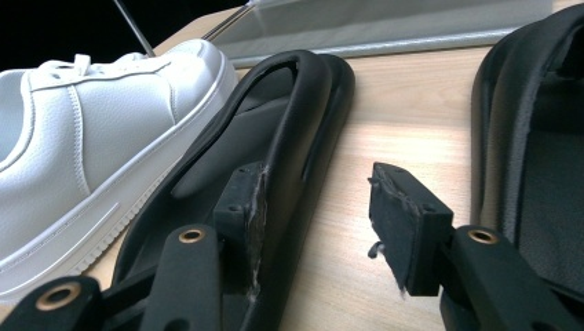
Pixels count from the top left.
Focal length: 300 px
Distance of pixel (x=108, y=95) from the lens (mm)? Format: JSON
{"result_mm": 205}
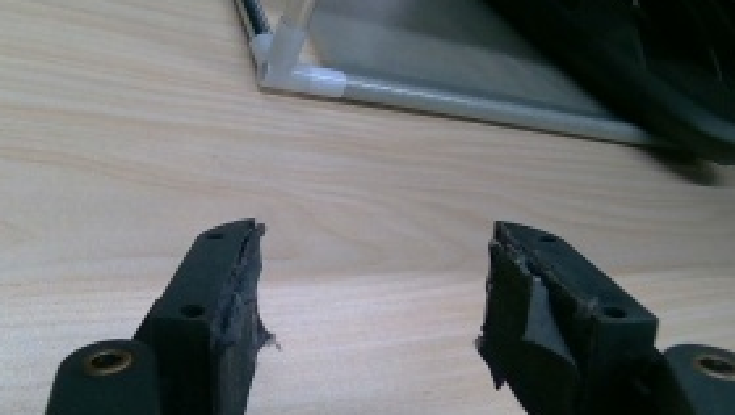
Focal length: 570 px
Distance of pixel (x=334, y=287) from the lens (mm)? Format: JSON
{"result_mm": 171}
